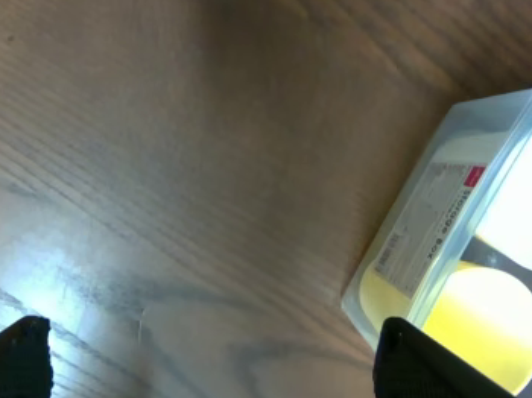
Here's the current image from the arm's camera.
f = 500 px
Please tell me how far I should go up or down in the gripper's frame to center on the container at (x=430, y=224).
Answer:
down by 7.2 centimetres
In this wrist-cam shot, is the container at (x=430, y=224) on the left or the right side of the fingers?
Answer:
right
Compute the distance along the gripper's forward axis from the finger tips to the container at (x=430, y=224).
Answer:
15.6 centimetres
